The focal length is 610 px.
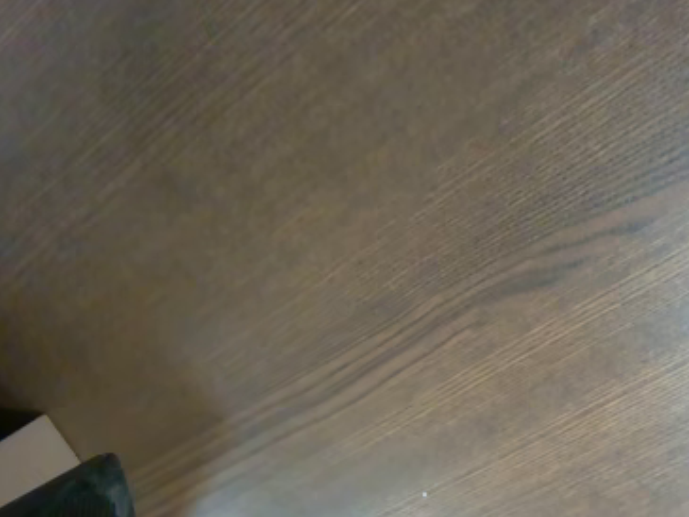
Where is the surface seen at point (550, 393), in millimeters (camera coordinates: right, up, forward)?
(113, -74, 323)

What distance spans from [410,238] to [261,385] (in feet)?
0.42

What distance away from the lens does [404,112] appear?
0.31m

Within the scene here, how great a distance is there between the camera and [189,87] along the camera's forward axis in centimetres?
34.0

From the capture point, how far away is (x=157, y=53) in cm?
34.1

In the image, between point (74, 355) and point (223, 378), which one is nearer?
point (223, 378)

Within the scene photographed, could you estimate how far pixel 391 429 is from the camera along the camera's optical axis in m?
0.36

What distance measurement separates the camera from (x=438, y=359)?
337 mm

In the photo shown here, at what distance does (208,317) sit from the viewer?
0.37 meters

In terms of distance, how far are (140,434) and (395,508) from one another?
16.8 centimetres

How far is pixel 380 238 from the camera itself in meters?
0.33

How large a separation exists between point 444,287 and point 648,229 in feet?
0.36

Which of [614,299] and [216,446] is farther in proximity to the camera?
[216,446]

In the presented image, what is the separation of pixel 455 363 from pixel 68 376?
246 mm

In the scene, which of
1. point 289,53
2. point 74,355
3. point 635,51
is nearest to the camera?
point 635,51

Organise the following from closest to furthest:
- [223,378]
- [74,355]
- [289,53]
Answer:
[289,53]
[223,378]
[74,355]

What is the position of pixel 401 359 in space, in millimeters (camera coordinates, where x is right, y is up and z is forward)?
(33, -57, 343)

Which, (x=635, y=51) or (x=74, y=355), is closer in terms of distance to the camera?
(x=635, y=51)

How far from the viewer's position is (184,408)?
39.3 centimetres

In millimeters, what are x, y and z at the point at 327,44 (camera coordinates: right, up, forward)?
(-7, 108, 313)

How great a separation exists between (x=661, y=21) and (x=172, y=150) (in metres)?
0.26

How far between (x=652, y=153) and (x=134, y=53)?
0.896 ft

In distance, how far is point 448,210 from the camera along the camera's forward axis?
31.5 cm
